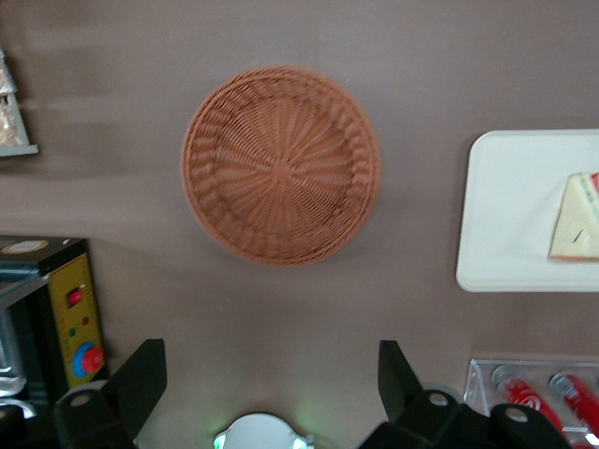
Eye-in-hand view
Query: Which vertical way does the arm shift, in its camera's picture, to aim straight at the basket near [281, 164]? Format: JSON
Result: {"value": "up"}
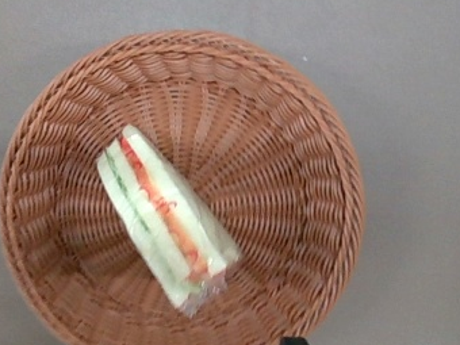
Query: Which vertical way does the arm shift, in its camera's picture, to aim straight at the basket near [56, 115]? Format: JSON
Result: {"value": "up"}
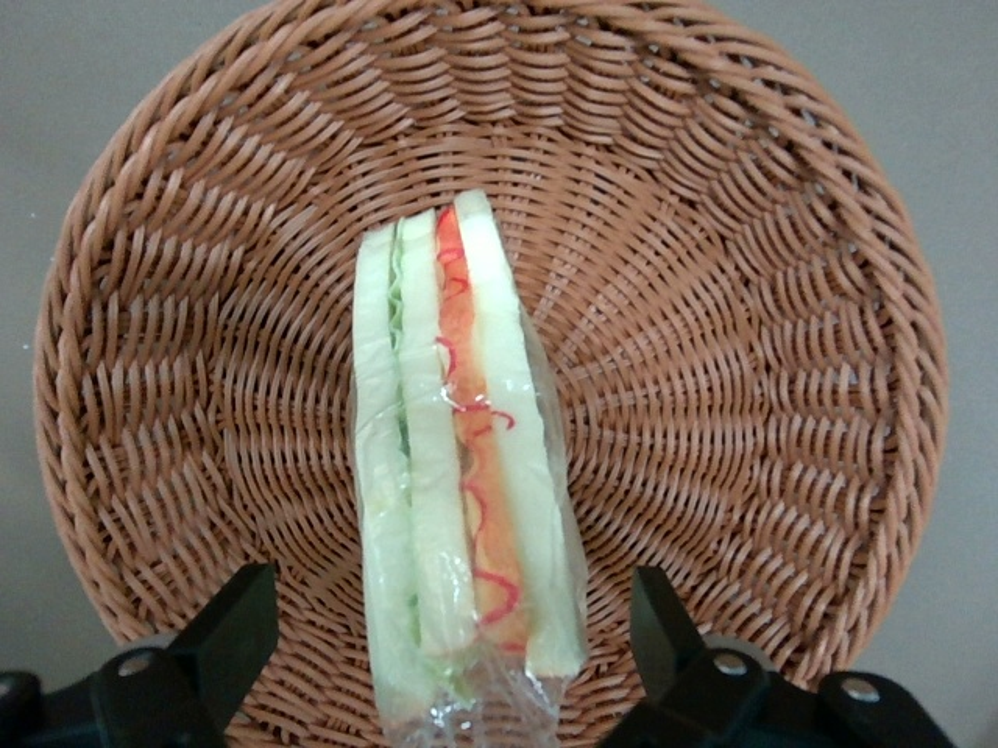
Query: Which vertical way does the arm shift, in its camera's picture, to aim straight at the sandwich near [462, 468]? Format: JSON
Result: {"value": "up"}
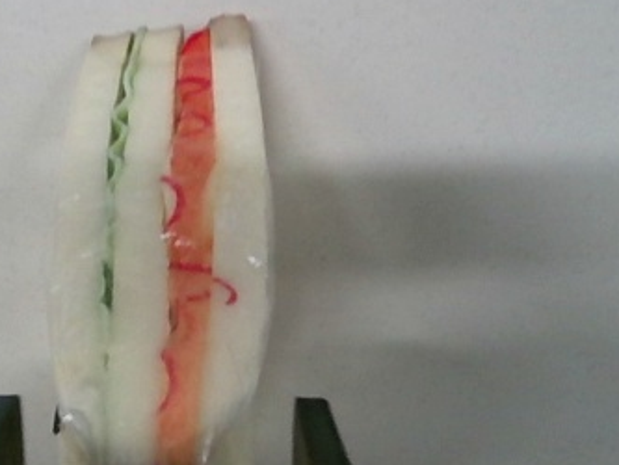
Query: Which vertical way does the arm shift, in its camera's picture, to aim straight at the tray near [545, 19]? Format: JSON
Result: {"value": "up"}
